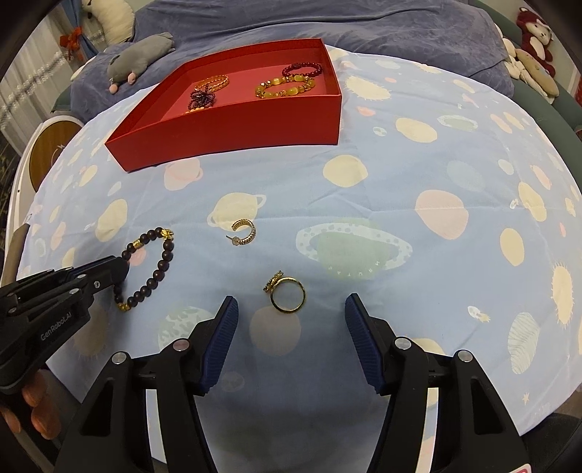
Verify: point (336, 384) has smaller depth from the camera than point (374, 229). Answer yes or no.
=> Yes.
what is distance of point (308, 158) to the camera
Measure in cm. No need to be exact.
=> 17
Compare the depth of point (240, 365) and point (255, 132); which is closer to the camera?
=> point (240, 365)
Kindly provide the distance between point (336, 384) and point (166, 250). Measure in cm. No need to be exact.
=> 14
